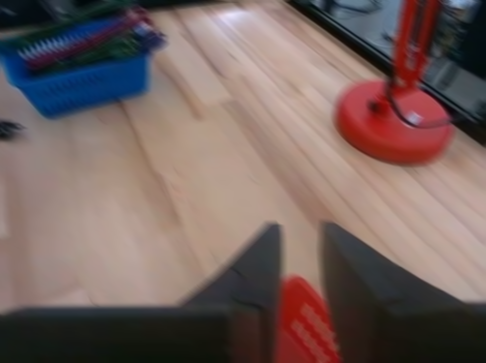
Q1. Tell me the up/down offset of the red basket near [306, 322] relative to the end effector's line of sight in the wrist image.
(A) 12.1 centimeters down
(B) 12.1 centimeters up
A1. A

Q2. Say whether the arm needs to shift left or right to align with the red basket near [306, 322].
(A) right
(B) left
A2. A

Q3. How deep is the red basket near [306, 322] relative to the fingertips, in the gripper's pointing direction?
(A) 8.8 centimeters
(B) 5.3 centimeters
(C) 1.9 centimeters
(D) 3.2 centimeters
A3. A

